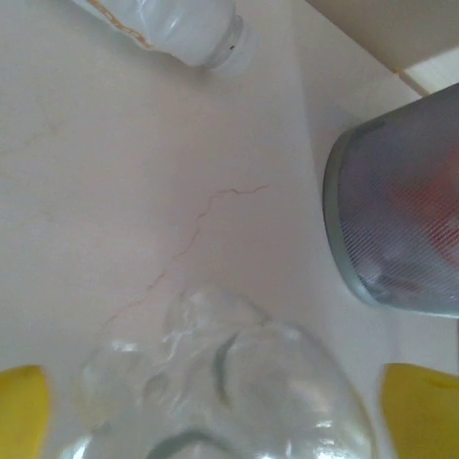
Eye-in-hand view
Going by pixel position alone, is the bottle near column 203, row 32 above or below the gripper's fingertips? Above
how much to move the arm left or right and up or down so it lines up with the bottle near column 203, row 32 Left 0.006m, up 0.083m
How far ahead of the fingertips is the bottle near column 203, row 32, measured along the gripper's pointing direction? 0.209m
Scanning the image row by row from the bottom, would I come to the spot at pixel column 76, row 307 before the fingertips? No
